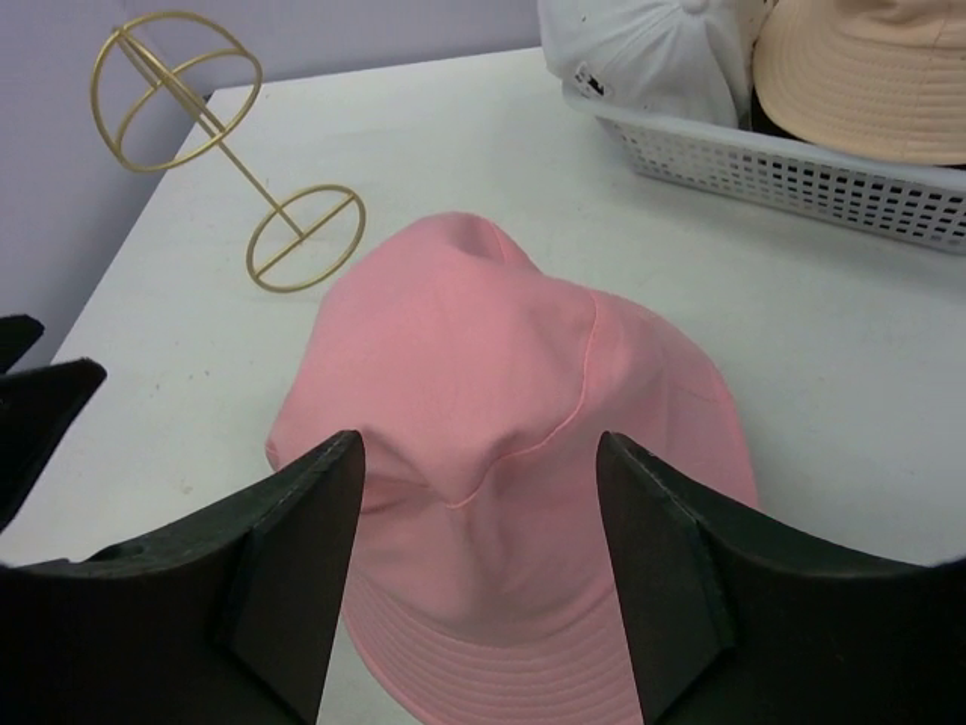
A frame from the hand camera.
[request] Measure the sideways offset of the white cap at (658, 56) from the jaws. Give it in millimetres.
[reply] Approximately 121 millimetres to the right.
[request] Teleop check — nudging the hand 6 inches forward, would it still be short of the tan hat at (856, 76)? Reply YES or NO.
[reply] YES
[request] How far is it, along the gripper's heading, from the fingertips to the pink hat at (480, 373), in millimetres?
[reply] The pink hat at (480, 373) is 40 millimetres ahead.
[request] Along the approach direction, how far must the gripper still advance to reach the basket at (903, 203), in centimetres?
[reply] 24 centimetres forward.
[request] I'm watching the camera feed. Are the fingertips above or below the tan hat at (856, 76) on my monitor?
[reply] The fingertips appear below the tan hat at (856, 76) in the 2D image.
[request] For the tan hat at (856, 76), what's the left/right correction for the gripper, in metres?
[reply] It comes to 0.23 metres to the right.
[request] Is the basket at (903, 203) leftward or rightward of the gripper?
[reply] Right.
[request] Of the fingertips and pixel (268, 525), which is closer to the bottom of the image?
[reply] Pixel (268, 525) is nearer the bottom of the image than the fingertips.
